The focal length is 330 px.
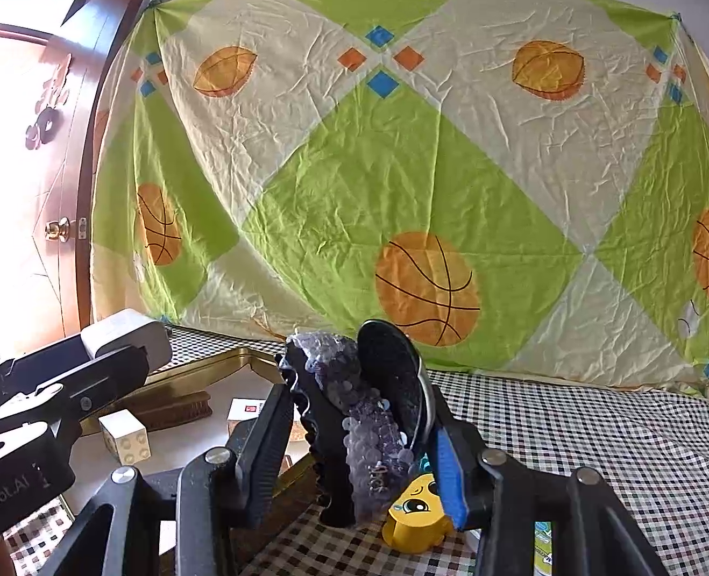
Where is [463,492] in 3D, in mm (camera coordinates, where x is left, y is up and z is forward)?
(-26, -48, 64)

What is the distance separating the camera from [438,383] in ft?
1.484

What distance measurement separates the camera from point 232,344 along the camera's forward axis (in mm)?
551

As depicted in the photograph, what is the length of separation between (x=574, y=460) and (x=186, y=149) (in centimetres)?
78.1

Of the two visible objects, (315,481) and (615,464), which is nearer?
(315,481)

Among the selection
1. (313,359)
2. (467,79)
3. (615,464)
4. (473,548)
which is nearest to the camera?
(313,359)

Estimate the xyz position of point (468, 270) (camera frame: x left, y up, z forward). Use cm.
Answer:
(-15.9, 2.5, 44.3)

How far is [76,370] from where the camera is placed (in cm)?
8.6

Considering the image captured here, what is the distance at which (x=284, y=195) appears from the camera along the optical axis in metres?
0.494

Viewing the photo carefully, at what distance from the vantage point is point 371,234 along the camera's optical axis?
0.471 metres

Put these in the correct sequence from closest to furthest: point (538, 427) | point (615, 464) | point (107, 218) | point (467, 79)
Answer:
point (615, 464), point (538, 427), point (467, 79), point (107, 218)

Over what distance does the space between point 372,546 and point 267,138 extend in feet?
1.790

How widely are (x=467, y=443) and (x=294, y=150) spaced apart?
19.35 inches

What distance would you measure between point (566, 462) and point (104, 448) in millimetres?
447

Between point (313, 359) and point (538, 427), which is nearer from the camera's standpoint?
point (313, 359)

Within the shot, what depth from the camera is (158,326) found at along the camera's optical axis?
0.130m

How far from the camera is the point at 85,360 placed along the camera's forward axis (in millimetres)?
129

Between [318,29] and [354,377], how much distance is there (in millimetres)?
593

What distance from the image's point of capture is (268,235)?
1.697 feet

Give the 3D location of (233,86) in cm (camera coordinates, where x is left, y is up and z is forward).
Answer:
(21.6, 36.8, 49.1)

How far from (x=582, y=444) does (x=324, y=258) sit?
43.4 centimetres

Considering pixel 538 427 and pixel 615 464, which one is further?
pixel 538 427

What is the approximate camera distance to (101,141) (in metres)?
0.559
